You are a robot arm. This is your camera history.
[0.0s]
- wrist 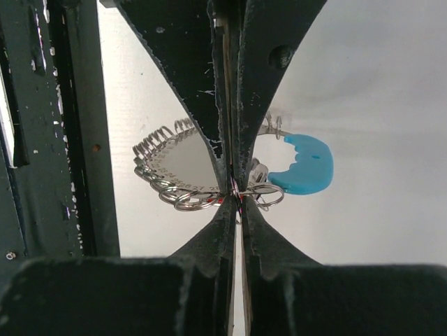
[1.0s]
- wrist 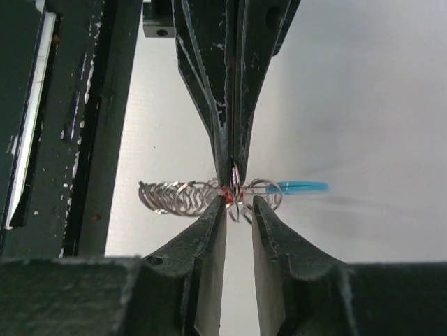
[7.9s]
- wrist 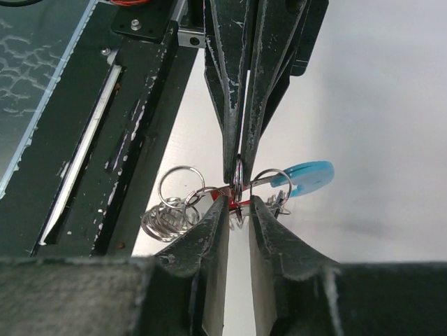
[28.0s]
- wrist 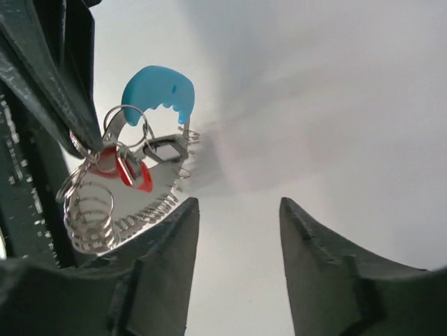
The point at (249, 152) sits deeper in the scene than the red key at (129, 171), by 6.3 inches.
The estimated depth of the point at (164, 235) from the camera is 3.8 inches.
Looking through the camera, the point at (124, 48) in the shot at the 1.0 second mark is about 13.6 inches away.
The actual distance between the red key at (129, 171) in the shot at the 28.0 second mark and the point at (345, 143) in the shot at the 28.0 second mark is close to 9.7 inches.
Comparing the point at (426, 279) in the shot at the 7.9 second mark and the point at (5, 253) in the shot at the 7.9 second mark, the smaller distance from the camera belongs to the point at (426, 279) in the shot at the 7.9 second mark.
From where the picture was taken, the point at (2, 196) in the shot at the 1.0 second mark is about 12.3 inches away.
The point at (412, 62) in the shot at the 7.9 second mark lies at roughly 15.4 inches from the camera.
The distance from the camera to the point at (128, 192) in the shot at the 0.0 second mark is 13.0 inches.
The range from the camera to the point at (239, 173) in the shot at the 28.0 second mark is 12.9 inches.
